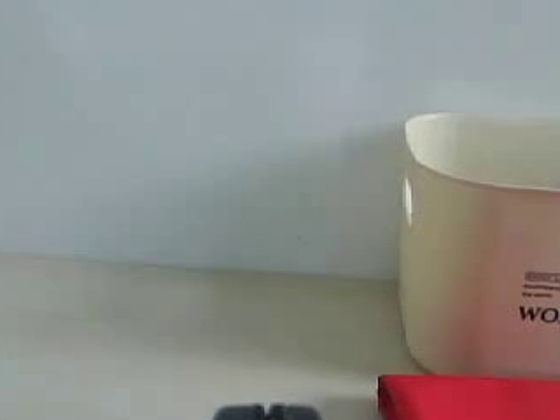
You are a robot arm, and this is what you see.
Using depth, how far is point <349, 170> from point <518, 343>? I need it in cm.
20.7

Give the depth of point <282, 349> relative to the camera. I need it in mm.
602

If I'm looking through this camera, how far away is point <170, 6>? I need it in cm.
64.0

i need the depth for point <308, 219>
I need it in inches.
27.7

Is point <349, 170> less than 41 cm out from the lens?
No.

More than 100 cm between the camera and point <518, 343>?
No.

